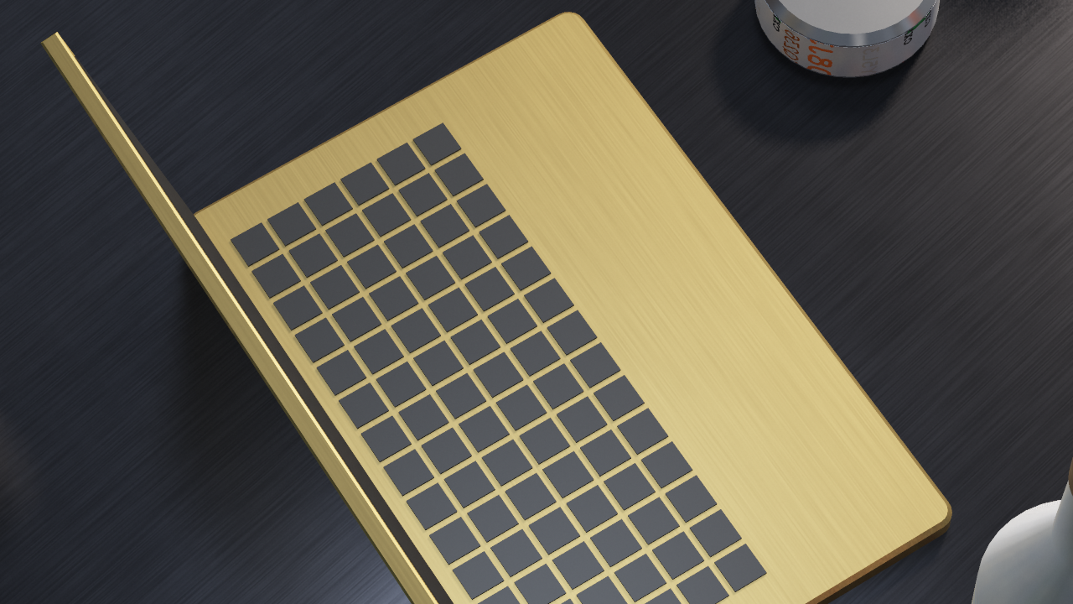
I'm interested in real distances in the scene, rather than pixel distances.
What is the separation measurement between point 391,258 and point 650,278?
11.6 centimetres

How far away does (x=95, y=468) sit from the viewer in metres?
1.497

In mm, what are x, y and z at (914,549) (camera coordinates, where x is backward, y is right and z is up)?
(-1462, 161, -105)

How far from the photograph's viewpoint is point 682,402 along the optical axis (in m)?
1.490

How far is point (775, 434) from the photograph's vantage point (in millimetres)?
1481

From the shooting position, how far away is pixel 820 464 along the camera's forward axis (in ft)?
4.836

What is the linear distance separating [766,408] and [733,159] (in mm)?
133

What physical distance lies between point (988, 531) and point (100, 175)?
1.418 feet

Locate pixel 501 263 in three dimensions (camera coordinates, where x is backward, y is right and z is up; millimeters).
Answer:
(-1523, -15, 17)

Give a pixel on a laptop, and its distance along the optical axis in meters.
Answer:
[546,348], 1.503 meters

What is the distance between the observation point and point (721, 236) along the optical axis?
1.527 metres

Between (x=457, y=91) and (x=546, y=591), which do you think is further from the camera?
(x=457, y=91)

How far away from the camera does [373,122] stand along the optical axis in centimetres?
156.0

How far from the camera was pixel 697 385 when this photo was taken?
1.493 metres

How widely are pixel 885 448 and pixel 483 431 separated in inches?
6.82

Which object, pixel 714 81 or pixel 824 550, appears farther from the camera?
pixel 714 81

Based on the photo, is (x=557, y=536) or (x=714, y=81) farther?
(x=714, y=81)

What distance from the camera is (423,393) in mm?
1496
